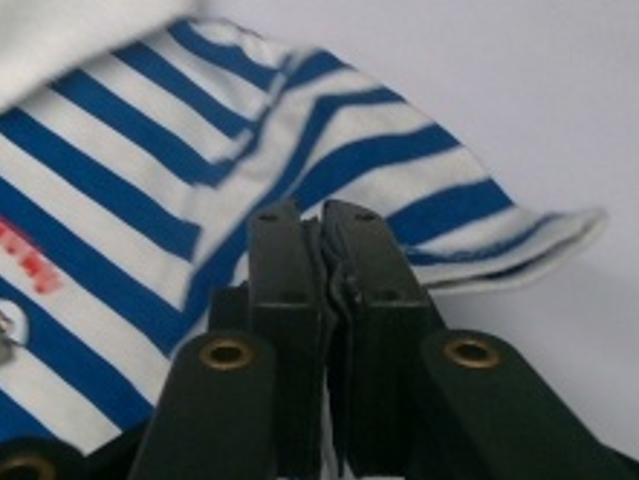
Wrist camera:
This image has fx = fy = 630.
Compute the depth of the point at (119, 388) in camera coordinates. Somewhere near 137 millimetres.
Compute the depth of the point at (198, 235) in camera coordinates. Somewhere near 154 millimetres.
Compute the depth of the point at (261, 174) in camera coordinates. Somewhere near 162 millimetres.
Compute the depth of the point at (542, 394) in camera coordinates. Somewhere near 66 millimetres.
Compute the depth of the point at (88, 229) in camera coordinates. Somewhere near 151 millimetres.
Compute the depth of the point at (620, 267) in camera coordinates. Somewhere near 168 millimetres.
